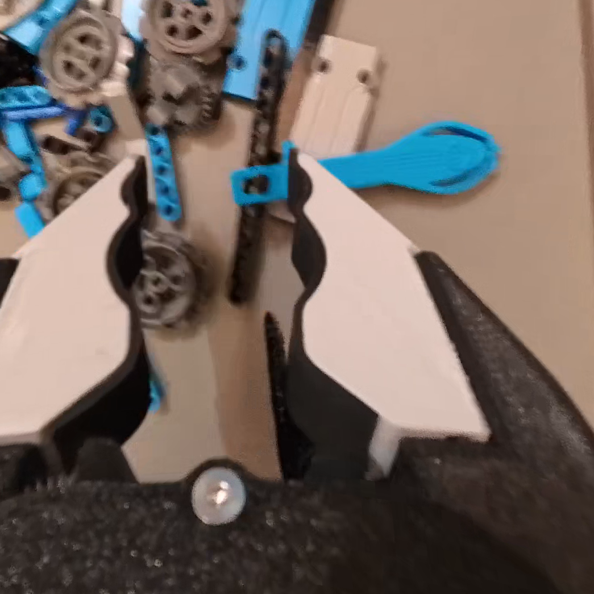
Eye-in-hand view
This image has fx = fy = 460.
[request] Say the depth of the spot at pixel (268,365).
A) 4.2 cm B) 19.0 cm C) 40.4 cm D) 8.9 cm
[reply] B)
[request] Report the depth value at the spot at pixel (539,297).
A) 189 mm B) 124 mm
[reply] A)
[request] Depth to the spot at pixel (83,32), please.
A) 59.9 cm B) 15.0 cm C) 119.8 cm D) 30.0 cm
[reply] B)
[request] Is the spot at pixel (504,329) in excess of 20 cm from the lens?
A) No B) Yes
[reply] A)
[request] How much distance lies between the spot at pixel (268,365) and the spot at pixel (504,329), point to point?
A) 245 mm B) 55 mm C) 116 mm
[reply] C)
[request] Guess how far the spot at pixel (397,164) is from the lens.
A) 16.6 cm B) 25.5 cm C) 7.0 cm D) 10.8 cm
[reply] A)
